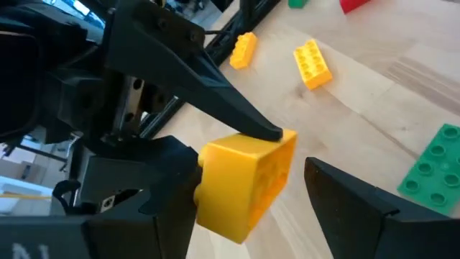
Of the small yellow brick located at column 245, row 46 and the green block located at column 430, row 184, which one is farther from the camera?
The small yellow brick
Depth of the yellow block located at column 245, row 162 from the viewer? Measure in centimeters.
7.7 cm
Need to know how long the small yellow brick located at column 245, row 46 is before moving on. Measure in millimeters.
73 mm
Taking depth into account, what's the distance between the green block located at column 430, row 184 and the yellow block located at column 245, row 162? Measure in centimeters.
16.8 cm
